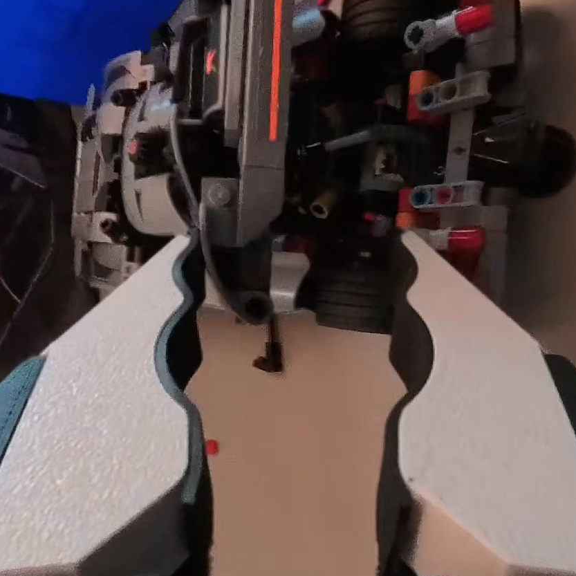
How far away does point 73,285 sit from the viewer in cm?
39.6

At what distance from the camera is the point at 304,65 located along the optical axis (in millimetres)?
181

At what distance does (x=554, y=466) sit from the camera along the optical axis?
0.072 m

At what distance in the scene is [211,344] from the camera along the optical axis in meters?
0.312

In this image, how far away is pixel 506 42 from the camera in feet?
0.541

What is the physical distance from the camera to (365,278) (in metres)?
0.181

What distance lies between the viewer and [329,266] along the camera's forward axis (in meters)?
0.185

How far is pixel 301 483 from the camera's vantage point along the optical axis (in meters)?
0.261

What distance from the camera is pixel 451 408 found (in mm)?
81
